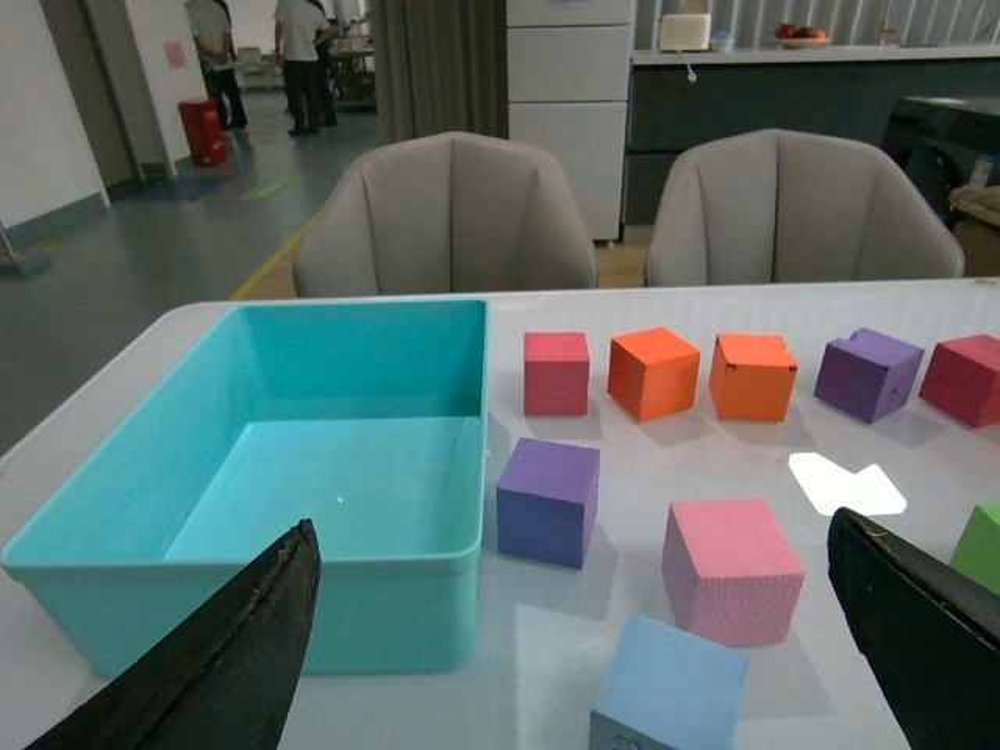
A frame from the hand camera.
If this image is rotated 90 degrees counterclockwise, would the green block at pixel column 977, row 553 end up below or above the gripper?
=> above
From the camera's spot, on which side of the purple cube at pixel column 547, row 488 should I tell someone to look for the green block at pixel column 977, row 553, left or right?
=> right
